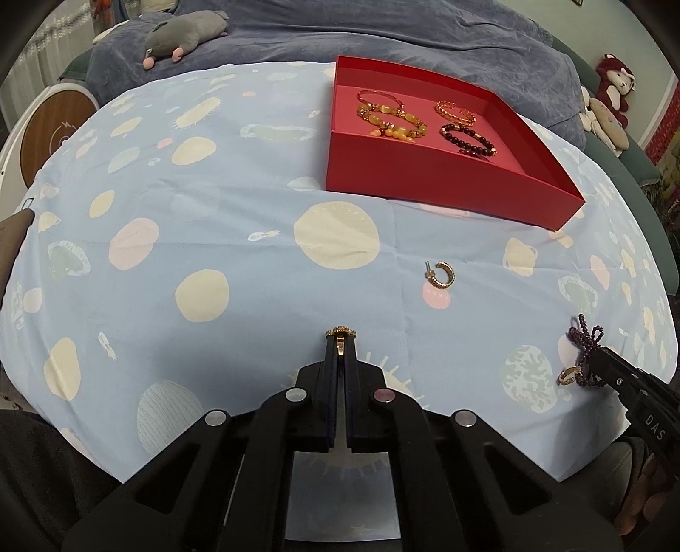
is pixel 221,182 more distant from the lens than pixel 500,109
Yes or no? no
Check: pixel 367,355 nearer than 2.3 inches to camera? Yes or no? no
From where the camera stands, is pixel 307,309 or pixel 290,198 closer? pixel 307,309
